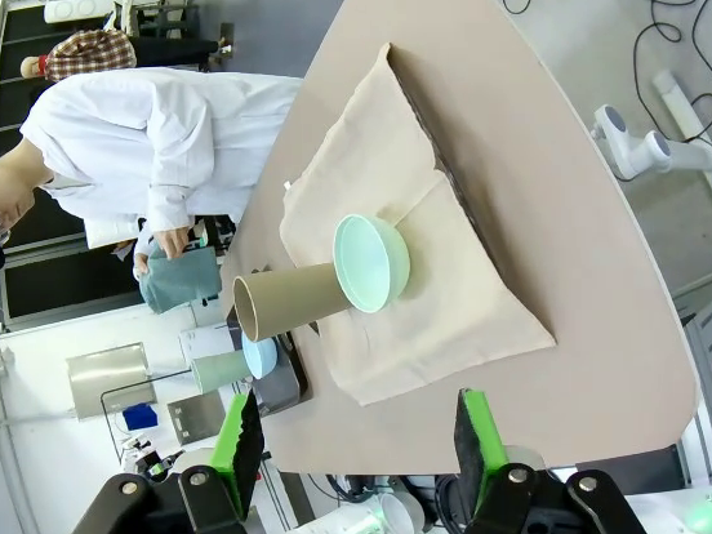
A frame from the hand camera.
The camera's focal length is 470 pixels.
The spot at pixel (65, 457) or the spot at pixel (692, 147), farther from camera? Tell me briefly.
Farther: the spot at pixel (65, 457)
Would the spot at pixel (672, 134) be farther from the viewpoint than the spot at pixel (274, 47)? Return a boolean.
False
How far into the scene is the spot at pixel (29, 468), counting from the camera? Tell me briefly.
Maybe 3.43 m.
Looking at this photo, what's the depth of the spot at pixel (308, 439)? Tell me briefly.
Looks like 0.96 m.
